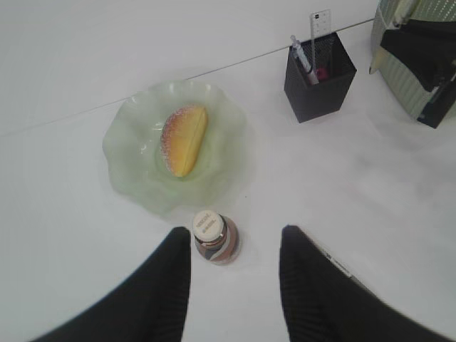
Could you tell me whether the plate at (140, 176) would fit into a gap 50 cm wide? yes
